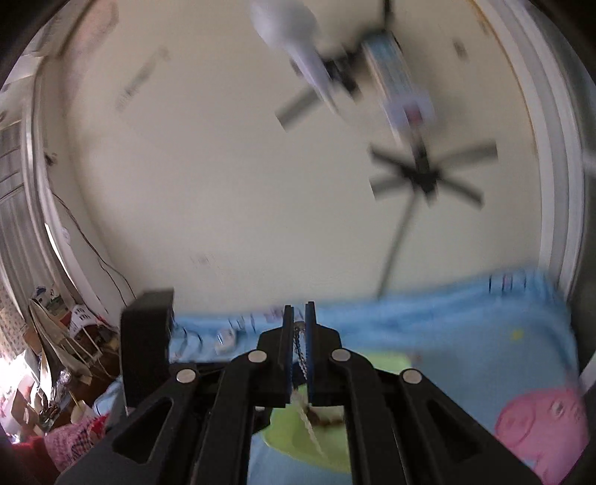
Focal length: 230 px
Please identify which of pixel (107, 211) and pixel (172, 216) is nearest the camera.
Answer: Pixel (172, 216).
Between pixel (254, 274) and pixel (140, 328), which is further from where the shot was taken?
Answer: Pixel (254, 274).
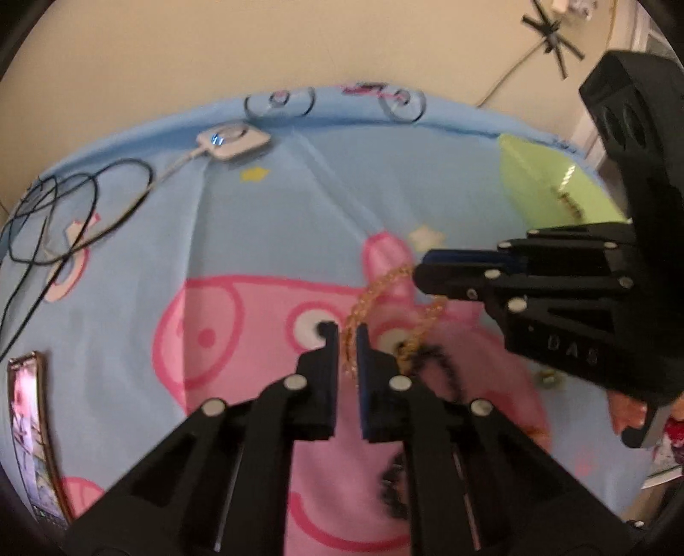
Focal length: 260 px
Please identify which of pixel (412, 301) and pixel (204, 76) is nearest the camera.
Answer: Pixel (412, 301).
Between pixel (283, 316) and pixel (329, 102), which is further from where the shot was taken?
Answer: Pixel (329, 102).
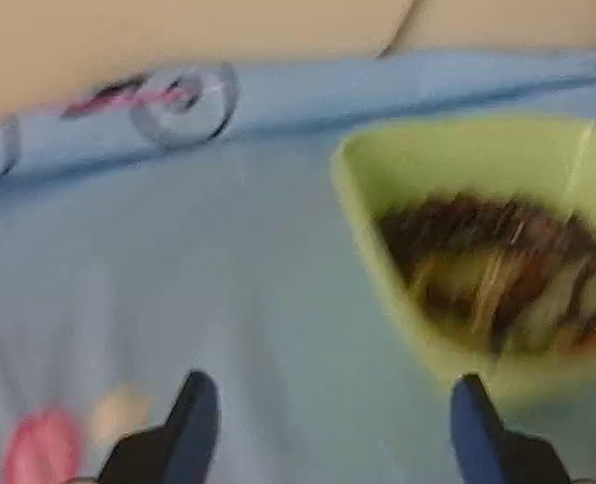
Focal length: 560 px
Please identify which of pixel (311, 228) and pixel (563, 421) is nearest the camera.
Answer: Pixel (563, 421).
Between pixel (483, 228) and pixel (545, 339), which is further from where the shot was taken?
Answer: Pixel (483, 228).
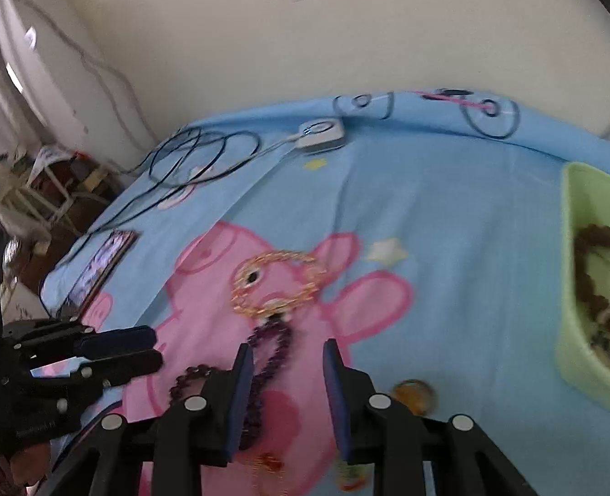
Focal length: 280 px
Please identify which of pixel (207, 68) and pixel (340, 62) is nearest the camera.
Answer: Pixel (340, 62).
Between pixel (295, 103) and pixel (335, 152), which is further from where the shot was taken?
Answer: Pixel (295, 103).
